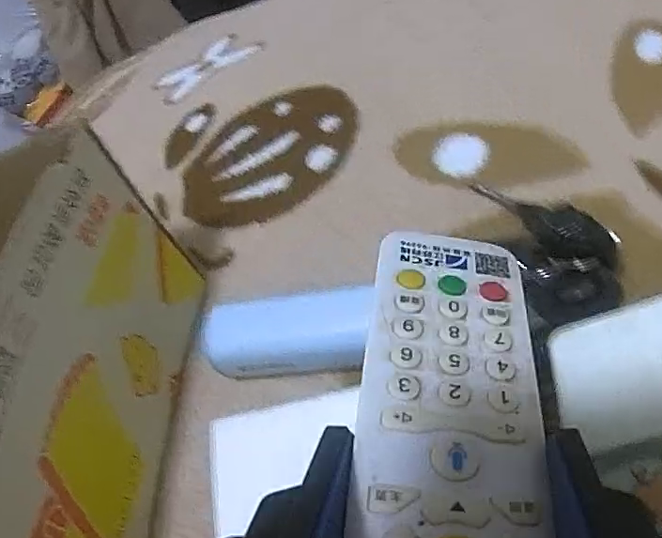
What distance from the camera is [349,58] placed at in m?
0.374

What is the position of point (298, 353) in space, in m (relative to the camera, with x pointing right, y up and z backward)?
(-0.013, -0.032, -0.221)

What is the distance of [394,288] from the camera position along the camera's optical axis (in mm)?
145

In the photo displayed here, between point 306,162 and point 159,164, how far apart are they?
0.422ft

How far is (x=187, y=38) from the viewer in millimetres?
571

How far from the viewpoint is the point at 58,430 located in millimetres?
190

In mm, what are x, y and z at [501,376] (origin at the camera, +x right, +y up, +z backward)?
(38, -24, -124)

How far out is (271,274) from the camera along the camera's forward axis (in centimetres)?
27.7

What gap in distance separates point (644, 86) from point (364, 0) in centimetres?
26.1

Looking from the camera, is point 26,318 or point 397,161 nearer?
point 26,318

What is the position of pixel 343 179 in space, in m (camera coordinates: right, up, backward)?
(0.006, 0.045, -0.295)

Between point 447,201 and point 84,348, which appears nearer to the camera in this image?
point 84,348

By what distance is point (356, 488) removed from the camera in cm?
10.7

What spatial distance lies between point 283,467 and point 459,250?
9.3 centimetres

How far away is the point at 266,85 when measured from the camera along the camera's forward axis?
39.2 centimetres

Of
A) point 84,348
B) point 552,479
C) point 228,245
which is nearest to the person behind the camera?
point 552,479

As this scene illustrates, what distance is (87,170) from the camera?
0.692ft

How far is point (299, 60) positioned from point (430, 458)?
349 millimetres

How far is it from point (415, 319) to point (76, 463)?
0.473 feet

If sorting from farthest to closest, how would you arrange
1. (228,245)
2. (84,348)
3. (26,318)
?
(228,245) > (84,348) > (26,318)

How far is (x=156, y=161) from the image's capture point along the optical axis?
391 mm

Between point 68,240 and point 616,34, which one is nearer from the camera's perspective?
point 68,240

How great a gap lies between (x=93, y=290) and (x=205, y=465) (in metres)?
0.084
